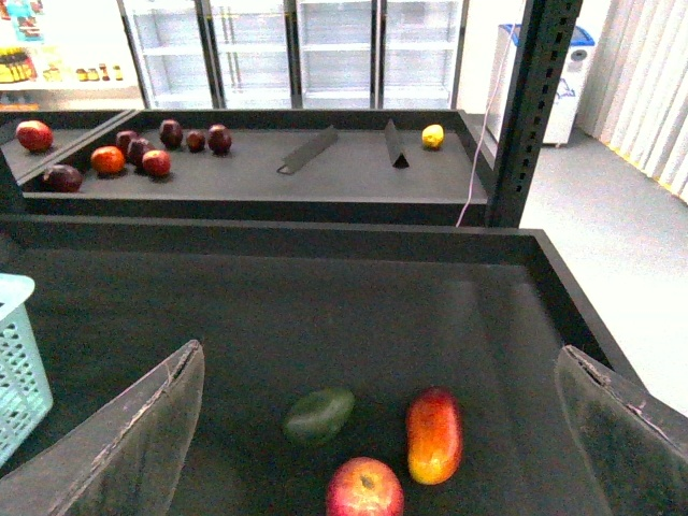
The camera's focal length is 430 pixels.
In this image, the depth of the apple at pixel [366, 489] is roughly 16.2 inches.
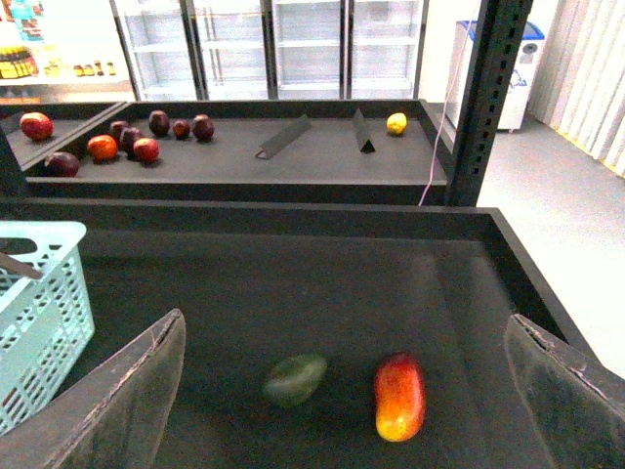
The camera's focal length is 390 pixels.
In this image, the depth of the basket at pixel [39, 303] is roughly 19.3 inches.
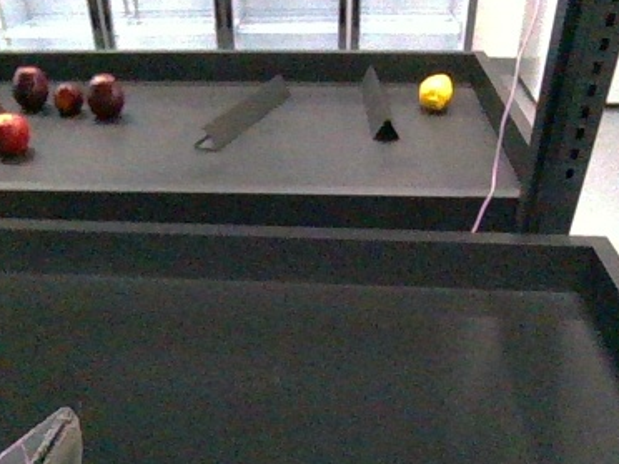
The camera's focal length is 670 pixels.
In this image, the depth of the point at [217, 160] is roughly 45.2 inches.
